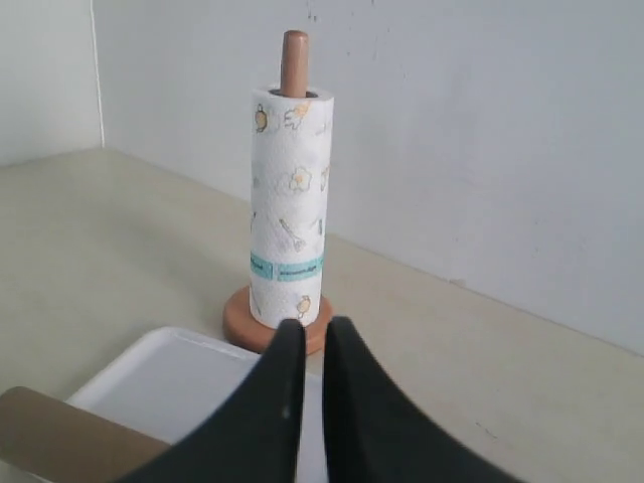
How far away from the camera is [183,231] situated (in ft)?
2.565

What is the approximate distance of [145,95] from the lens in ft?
3.203

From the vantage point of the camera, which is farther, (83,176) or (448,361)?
(83,176)

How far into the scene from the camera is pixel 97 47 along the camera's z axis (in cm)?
101.7

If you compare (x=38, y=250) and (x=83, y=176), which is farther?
(x=83, y=176)

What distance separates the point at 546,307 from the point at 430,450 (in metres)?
0.638

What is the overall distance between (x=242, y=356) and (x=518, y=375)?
29.9 centimetres

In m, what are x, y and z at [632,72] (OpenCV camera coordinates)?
(0.315, -0.149, 0.505)

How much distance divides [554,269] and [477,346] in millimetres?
141

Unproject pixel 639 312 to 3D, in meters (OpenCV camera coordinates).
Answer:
(0.365, 0.105, 0.573)

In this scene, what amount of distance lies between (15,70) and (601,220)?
98.6 centimetres

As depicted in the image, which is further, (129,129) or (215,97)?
(129,129)

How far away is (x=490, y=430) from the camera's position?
46.8 cm

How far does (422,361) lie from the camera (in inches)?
21.56

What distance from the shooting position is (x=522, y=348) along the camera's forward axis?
1.923 ft

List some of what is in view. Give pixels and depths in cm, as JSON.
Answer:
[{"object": "tray", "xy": [172, 382], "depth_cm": 48.4}, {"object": "roll", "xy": [290, 200], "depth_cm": 48.1}]

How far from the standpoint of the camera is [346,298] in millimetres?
649

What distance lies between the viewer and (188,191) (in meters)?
0.932
